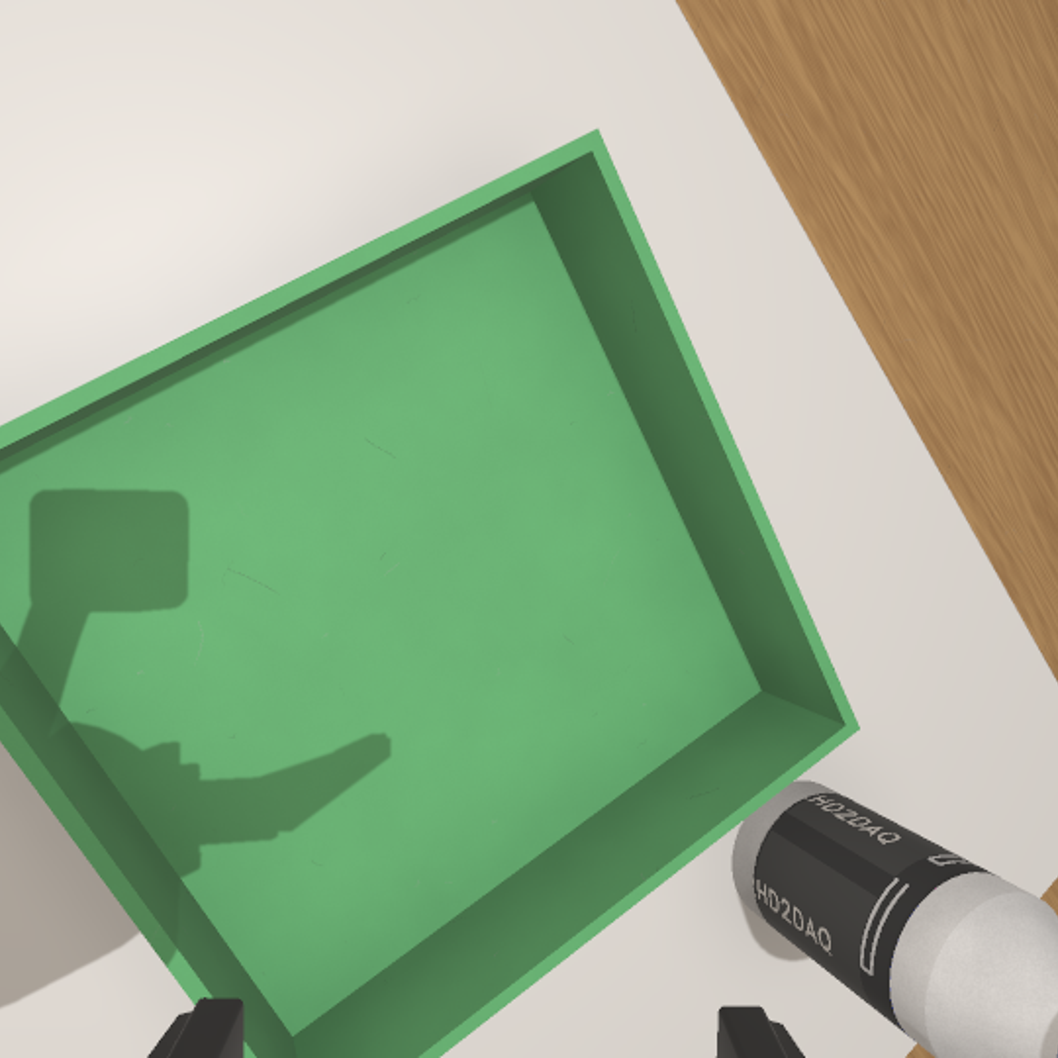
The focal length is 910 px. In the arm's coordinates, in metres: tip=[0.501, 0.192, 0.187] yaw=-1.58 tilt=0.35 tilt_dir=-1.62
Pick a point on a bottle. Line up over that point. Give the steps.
Bottle: at (927, 935)
Going straight down, the gripper lands at: (283, 667)
Error right in the picture ≈ 0.191 m
Error up in the picture ≈ -0.078 m
Picture right, in the arm's axes = (cos(yaw), sin(yaw)) = (cos(-1.58), sin(-1.58)) = (-0.009, -1.000)
Picture up, in the arm's axes = (-sin(yaw), cos(yaw)) = (1.000, -0.009)
Move = error right * picture right + error up * picture up = 0.191 * (-0.009, -1.000) + (-0.078) * (1.000, -0.009) = (-0.080, -0.190) m
Target = tip + move = (0.501, 0.192) + (-0.080, -0.190) = (0.421, 0.002) m
Distance to move = sqrt((-0.080)^2 + (-0.190)^2) = 0.206 m
Lined up to begin with (within 0.02 m)? 0.206 >= 0.02, so no
